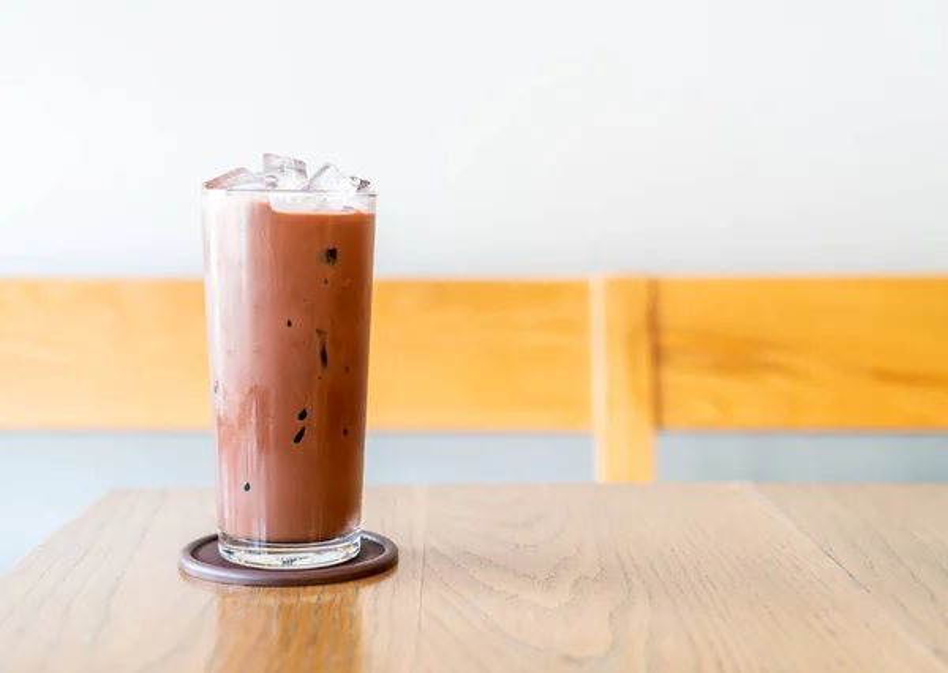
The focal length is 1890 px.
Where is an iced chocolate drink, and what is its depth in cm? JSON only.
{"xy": [289, 360], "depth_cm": 81.9}
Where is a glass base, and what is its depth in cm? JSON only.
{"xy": [289, 552], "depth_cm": 82.5}
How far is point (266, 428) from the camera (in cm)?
82.4
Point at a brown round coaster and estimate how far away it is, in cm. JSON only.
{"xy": [233, 574], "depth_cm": 80.5}
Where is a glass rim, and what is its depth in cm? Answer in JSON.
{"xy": [291, 191], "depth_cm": 81.5}
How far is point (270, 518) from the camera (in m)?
0.825
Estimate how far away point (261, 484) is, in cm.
82.5
